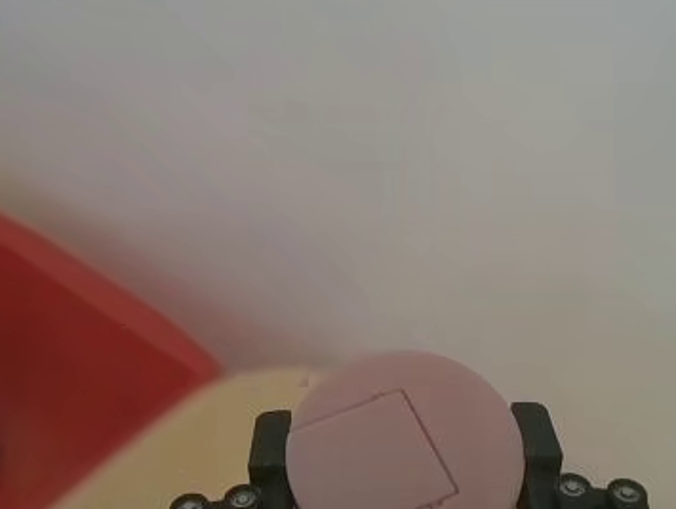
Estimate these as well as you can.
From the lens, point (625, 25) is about 0.182 m away.
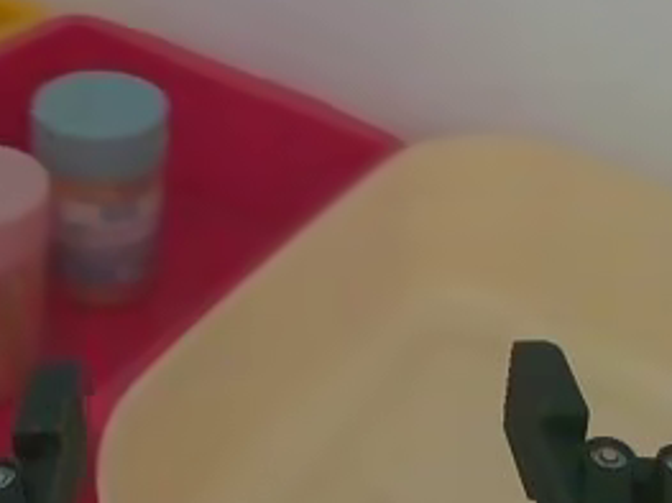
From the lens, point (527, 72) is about 0.395 m away.
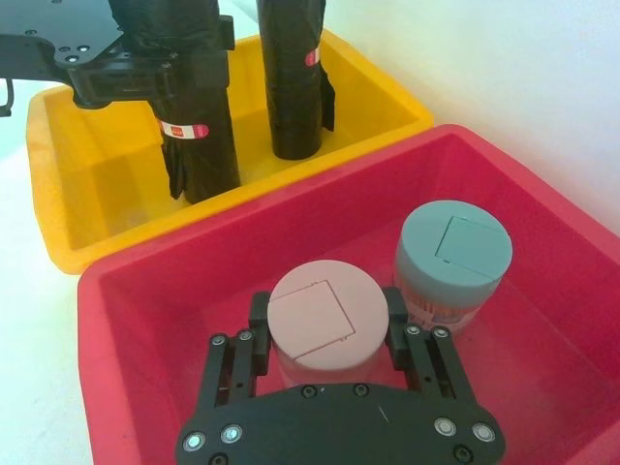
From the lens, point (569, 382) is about 0.203 m away.
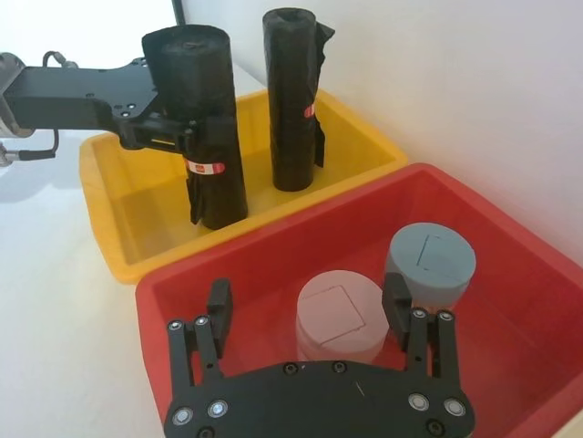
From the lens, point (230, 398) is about 0.107 m away.
